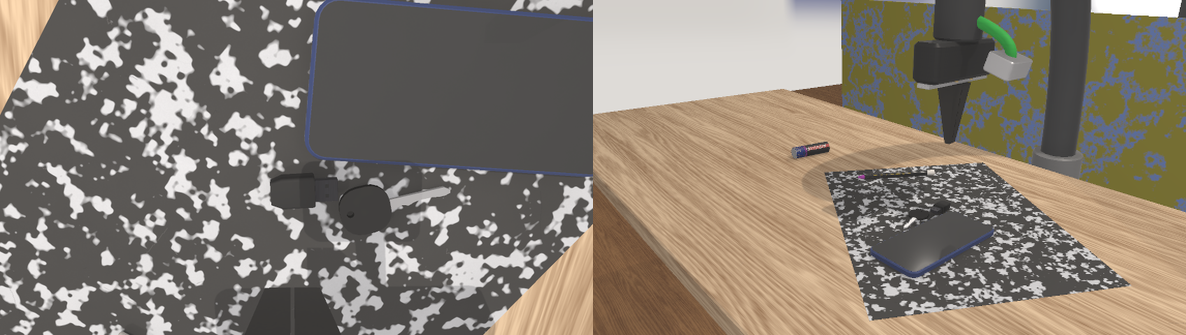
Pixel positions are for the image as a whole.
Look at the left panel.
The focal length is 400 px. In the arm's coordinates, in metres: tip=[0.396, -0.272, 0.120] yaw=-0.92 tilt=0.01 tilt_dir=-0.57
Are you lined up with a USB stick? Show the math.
USB stick: pixel (302, 191)
Going straight down, the gripper lands at: (289, 188)
Offset right in the picture ≈ 0.007 m
Offset up in the picture ≈ -0.001 m
Picture right, in the arm's axes = (cos(yaw), sin(yaw)) = (cos(-0.92), sin(-0.92)) = (0.606, -0.796)
Picture up, in the arm's axes = (-sin(yaw), cos(yaw)) = (0.796, 0.606)
Move = offset right × picture right + offset up × picture up = 0.007 × (0.606, -0.796) + (-0.001) × (0.796, 0.606) = (0.003, -0.006) m
Target = tip + move = (0.396, -0.272) + (0.003, -0.006) = (0.399, -0.278) m
Length of the move = √(0.003² + (-0.006)²) = 0.007 m
Lined up (within 0.02 m)? 0.007 < 0.02, so yes
